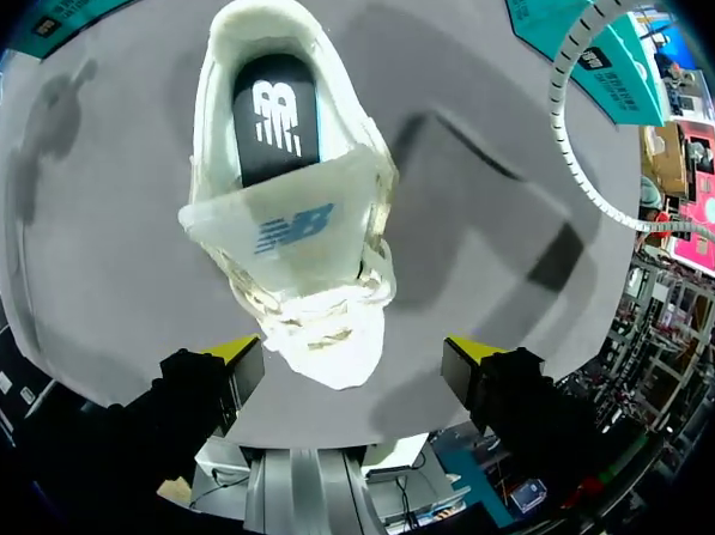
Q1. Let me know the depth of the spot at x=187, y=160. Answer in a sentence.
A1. The spot at x=187, y=160 appears at a camera distance of 169 mm.

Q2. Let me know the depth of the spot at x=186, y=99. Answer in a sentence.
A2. The spot at x=186, y=99 appears at a camera distance of 149 mm.

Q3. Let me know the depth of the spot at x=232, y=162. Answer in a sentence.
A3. The spot at x=232, y=162 appears at a camera distance of 143 mm.

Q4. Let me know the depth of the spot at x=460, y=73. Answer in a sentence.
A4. The spot at x=460, y=73 appears at a camera distance of 187 mm.

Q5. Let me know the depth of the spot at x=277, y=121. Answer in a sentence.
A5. The spot at x=277, y=121 appears at a camera distance of 143 mm.

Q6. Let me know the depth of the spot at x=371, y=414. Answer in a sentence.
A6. The spot at x=371, y=414 appears at a camera distance of 297 mm.

